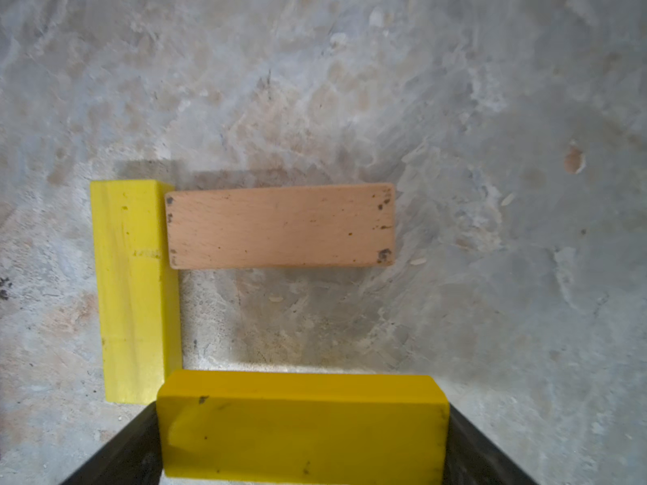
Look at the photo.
Input: What distance separates point 85,340 from the camera, in cm?
Output: 12.1 cm
Input: How far does point 85,340 sit from point 125,360, in cm?
Output: 3.6 cm
Input: Estimate the distance between the camera and point 68,389. Report lengths in cm.
Output: 12.2 cm
Input: how far away is point 125,360 from the camera in this shot
Report lengths in cm.
Output: 10.7 cm
Input: Say the depth of point 377,299. Report lengths in cm.
Output: 12.3 cm
